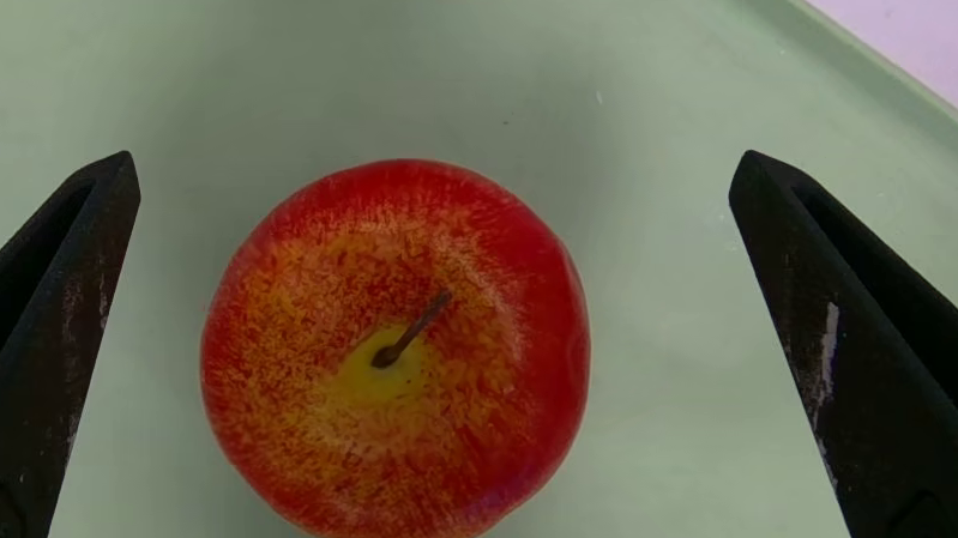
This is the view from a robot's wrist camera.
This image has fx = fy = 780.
Does the apple fit in 3 centimeters of space side to side?
a) Yes
b) No
b
